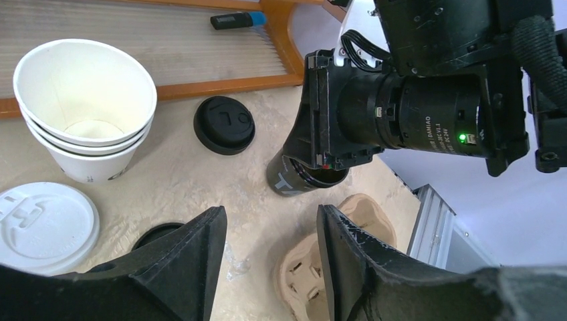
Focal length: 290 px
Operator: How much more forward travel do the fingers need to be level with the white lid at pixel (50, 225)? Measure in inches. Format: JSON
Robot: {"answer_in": 2.0}
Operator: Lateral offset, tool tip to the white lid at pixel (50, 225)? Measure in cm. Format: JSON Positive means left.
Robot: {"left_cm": 20.9}
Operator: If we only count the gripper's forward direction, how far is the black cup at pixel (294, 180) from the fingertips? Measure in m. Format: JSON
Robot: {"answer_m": 0.148}
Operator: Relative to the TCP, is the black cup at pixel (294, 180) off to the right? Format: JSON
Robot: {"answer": true}
